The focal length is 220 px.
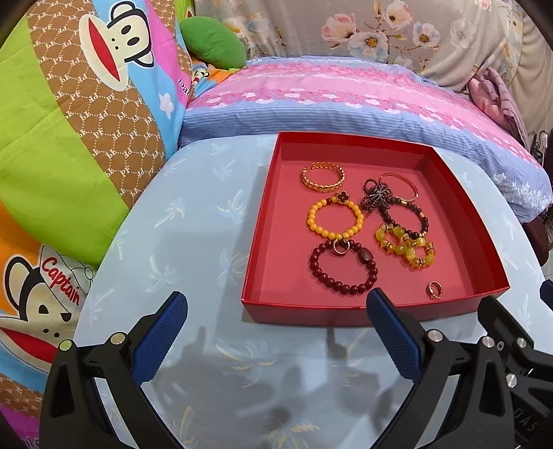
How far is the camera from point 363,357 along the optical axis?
143 mm

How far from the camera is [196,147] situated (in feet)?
1.262

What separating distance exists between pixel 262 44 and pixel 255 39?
4.5 cm

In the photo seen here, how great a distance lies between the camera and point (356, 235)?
223 millimetres

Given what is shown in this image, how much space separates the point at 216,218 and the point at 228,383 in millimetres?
181

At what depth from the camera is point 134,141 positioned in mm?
279

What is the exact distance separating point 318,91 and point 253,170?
0.341m

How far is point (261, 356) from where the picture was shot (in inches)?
5.98

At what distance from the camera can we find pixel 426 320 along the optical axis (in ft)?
0.497

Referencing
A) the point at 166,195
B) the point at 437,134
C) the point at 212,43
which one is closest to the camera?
the point at 166,195

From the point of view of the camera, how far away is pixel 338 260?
205 millimetres

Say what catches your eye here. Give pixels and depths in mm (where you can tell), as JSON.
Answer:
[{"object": "small ring", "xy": [434, 289]}, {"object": "gold cuff", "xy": [322, 177], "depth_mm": 290}, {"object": "shallow red tray", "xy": [263, 223]}, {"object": "cartoon blanket", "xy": [60, 138]}, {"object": "dark red bead bracelet", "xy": [342, 268]}, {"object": "orange bead bracelet", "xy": [334, 217]}]

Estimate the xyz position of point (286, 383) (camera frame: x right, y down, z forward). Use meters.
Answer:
(0.008, 0.122, 0.136)

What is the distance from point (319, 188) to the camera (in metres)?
0.269

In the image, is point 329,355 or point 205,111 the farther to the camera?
point 205,111

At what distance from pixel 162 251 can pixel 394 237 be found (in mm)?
260

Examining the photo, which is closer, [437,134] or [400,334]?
[400,334]

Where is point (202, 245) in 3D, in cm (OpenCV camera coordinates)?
(-8.0, 2.2, 22.9)
